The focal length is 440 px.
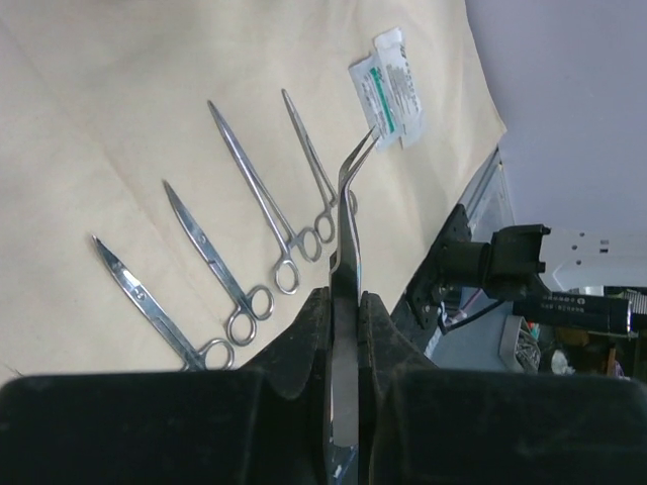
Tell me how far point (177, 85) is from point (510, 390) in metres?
0.300

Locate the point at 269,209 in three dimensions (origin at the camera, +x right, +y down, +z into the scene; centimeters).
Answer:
(-4.3, -2.6, 35.4)

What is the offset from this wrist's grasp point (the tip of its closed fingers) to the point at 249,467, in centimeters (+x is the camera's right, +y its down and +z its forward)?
(-1.2, -0.3, -11.8)

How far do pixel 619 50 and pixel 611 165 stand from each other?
19.0 cm

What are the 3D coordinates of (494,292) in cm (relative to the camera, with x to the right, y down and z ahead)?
(21.2, 6.2, 52.6)

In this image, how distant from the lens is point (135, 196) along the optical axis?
269 millimetres

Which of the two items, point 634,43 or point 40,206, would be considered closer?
point 40,206

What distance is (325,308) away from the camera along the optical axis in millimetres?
120

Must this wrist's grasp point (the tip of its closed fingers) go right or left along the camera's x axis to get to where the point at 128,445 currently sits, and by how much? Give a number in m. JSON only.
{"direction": "left", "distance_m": 0.020}

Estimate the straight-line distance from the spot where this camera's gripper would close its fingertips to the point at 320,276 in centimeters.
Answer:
25.7

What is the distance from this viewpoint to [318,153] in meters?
0.398

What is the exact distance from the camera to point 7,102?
0.219 m

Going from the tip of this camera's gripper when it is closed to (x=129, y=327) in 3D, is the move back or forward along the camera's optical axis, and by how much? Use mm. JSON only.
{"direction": "forward", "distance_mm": 120}

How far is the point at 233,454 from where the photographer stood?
0.030 m

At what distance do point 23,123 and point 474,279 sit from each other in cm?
48.7

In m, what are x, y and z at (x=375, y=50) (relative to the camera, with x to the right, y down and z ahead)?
(0.056, -0.204, 0.460)

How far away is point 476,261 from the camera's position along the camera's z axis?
1.797 ft

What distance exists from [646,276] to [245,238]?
0.387 meters

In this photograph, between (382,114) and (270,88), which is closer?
(270,88)

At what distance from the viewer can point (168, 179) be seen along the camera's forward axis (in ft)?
0.935

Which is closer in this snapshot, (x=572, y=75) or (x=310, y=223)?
(x=310, y=223)

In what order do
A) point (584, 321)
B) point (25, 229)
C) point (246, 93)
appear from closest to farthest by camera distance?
point (25, 229) < point (246, 93) < point (584, 321)

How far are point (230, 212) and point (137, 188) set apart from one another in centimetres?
7.1

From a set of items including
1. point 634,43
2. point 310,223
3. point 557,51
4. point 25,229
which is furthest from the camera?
point 557,51

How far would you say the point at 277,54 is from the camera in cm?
35.4

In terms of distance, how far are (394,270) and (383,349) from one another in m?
0.425

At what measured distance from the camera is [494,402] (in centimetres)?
3.1
